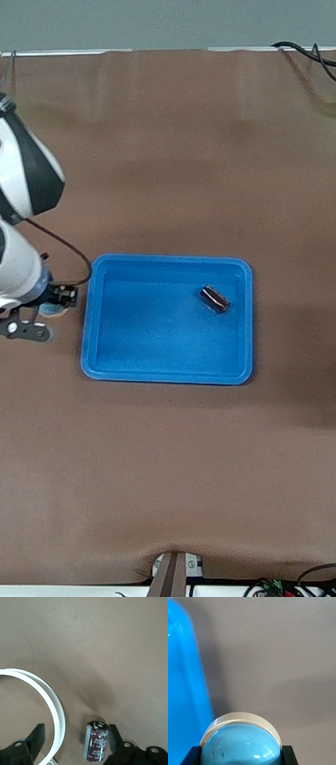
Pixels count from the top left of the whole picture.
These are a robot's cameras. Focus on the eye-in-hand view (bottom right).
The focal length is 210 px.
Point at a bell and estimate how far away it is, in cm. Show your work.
Location: (240, 759)
Edges: (200, 760), (282, 758)
Size in the image = √((282 − 200)² + (760 − 758)²) = 82 px
Real size ≈ 5.4 cm
Distance = focal length × real size / size in the image = 210 × 5.4 / 82 = 13.8 cm
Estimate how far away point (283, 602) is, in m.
0.233
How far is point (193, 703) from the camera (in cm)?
25.6
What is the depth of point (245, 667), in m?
0.251
